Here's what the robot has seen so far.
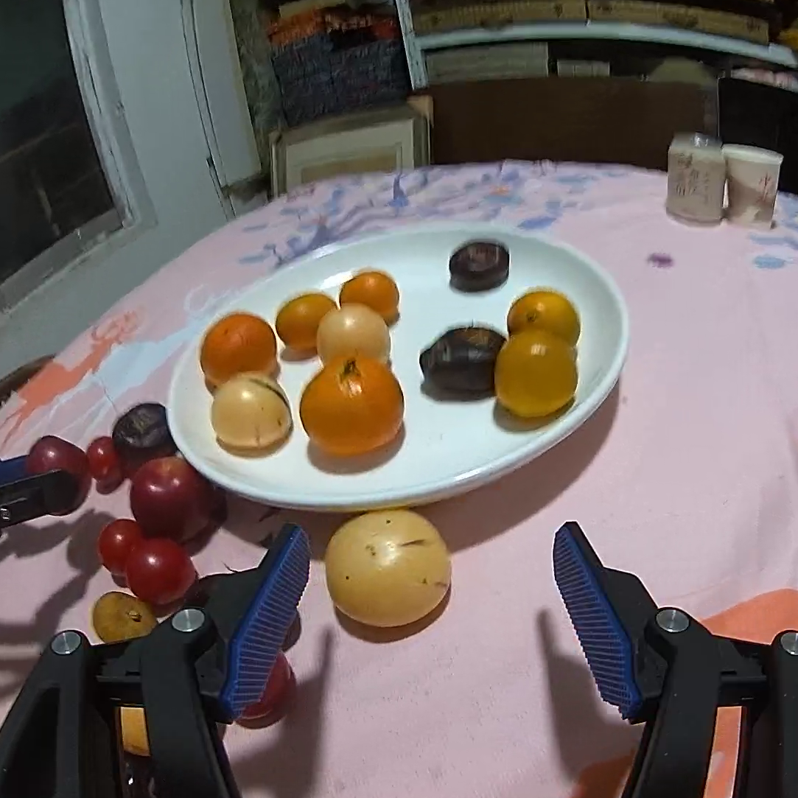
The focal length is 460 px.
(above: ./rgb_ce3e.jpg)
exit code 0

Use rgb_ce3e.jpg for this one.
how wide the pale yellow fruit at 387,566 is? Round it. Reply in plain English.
The real-world width of the pale yellow fruit at 387,566 is close to 4 cm.

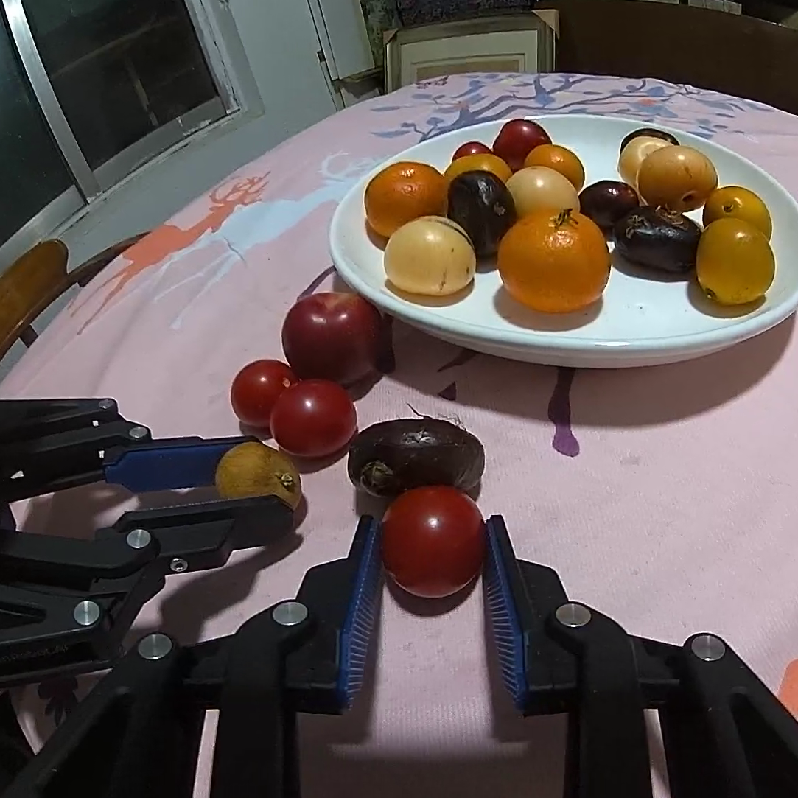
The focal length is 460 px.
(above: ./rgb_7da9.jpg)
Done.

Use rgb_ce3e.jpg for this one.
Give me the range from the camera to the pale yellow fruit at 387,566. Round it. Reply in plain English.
Relative to the camera, the pale yellow fruit at 387,566 sits at a depth of 13 cm.

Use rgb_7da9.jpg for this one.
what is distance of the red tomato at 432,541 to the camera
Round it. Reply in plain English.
The z-distance from the camera to the red tomato at 432,541 is 11 cm.

